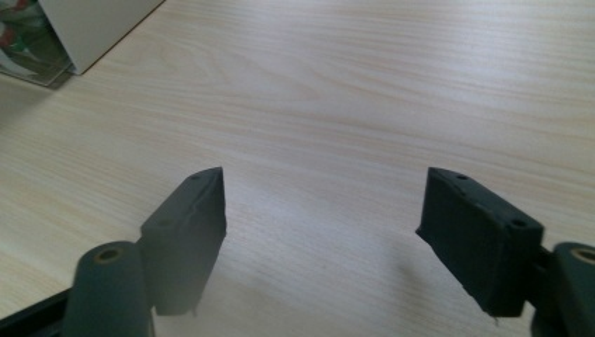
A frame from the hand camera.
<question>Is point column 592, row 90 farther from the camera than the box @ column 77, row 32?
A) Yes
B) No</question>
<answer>B) No</answer>
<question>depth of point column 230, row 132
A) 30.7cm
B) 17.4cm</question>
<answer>B) 17.4cm</answer>
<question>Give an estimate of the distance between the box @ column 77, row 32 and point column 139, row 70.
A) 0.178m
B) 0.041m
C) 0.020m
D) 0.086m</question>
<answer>B) 0.041m</answer>
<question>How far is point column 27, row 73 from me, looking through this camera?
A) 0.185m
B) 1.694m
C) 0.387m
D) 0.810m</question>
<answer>A) 0.185m</answer>
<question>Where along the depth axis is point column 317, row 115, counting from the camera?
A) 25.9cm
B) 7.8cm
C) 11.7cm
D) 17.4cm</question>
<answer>D) 17.4cm</answer>
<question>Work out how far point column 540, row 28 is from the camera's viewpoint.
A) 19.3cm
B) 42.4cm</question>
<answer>A) 19.3cm</answer>
